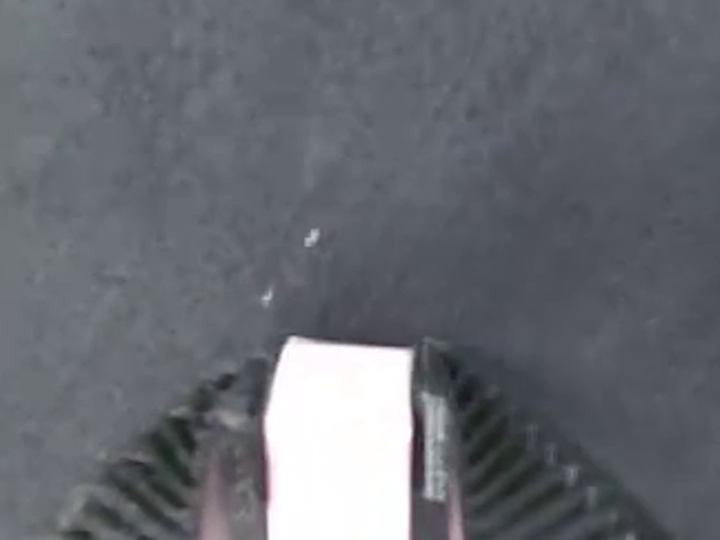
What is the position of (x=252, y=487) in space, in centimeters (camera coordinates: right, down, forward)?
(-1.2, 2.5, 11.5)

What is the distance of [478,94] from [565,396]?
41mm

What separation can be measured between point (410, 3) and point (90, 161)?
4.1 cm

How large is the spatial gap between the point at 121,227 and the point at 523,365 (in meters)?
0.052

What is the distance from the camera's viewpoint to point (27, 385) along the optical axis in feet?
0.433

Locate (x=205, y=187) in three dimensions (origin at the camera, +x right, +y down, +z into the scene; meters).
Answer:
(-0.018, -0.009, 0.117)

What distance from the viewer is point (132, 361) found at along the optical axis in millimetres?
129

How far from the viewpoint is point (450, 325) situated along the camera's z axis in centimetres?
12.3

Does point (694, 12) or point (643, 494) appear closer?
point (694, 12)

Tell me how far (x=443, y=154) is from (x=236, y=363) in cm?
3.9

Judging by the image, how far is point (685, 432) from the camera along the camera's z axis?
0.419 feet

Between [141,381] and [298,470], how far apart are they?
1.04 inches

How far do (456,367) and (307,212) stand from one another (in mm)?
27

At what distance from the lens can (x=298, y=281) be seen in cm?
12.2

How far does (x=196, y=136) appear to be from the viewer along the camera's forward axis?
0.114 meters

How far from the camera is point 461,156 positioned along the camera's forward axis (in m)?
0.112

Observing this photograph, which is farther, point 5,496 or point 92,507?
point 5,496

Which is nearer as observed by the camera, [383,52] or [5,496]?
[383,52]

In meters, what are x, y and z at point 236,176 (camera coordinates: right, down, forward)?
(-0.014, -0.011, 0.116)

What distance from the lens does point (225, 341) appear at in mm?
126

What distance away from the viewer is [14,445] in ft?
0.449
